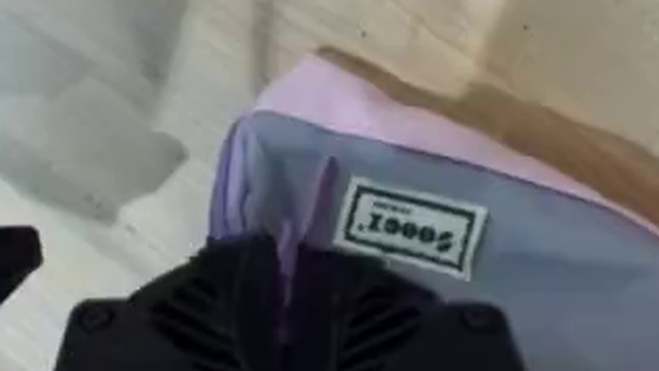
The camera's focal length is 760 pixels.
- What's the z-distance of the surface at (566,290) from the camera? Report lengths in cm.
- 21.0 cm
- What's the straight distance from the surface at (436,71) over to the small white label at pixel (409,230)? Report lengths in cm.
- 6.1 cm
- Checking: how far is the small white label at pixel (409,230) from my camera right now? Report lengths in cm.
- 20.6 cm
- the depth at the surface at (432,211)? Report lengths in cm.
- 20.7 cm
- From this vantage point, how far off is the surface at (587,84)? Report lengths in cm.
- 23.1 cm
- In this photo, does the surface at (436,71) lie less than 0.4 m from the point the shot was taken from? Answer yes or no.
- yes
